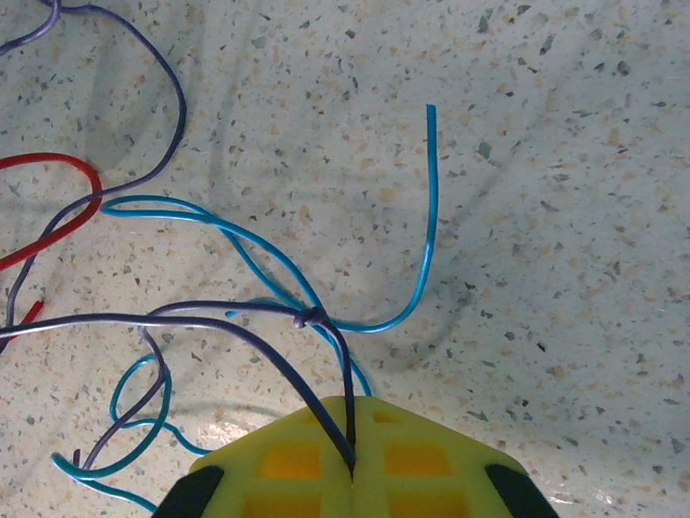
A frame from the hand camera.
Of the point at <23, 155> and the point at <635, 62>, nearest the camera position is the point at <635, 62>.
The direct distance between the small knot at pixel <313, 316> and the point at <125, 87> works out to 10.5cm.
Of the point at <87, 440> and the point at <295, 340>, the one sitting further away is the point at <87, 440>.
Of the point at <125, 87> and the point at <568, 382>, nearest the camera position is the point at <568, 382>.
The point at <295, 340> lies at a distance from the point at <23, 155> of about 11.9cm.
